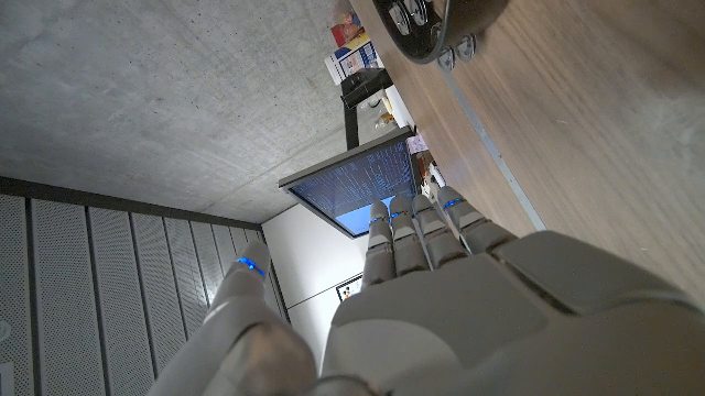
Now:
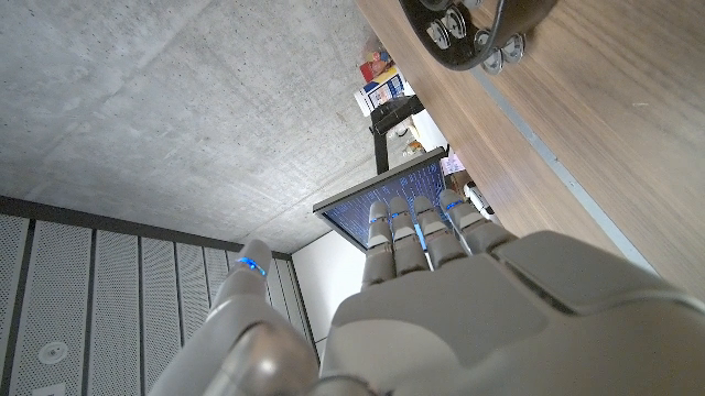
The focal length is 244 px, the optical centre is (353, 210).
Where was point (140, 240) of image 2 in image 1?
[87, 210]
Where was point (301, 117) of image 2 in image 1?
[267, 80]
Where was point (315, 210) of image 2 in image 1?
[281, 186]
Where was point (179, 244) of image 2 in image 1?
[135, 215]
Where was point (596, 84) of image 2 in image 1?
[531, 95]
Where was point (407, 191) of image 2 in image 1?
[374, 169]
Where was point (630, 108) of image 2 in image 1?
[555, 123]
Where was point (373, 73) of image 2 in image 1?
[345, 37]
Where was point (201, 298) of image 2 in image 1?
[164, 271]
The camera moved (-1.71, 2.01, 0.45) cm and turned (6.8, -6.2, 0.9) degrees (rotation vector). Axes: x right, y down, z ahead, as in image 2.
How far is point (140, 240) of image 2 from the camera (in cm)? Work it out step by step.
In image 1: (87, 210)
Lens distortion: small
With the camera's turn undone = (87, 210) rotated by (-6.8, 6.2, -0.9) degrees = (137, 241)
Disparity in x = 137 - 140 = -3 px, too small to triangulate
Depth ~ 139.9 cm
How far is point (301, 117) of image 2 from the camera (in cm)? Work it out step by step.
In image 1: (267, 80)
Lens distortion: small, but non-square pixels can throw off triangulation
Depth ~ 126.6 cm
